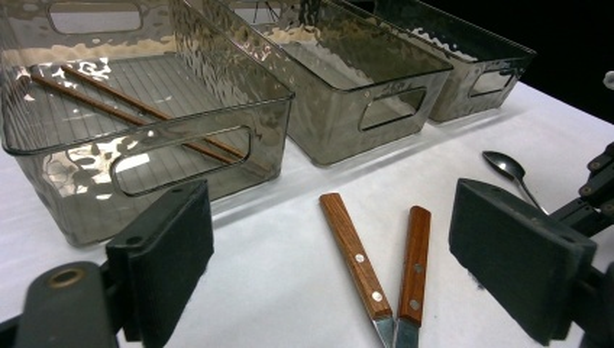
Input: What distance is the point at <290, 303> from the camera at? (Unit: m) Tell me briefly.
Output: About 0.185 meters from the camera.
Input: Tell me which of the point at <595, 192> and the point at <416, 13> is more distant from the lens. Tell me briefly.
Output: the point at <416, 13>
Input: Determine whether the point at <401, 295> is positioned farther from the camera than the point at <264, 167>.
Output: Nope
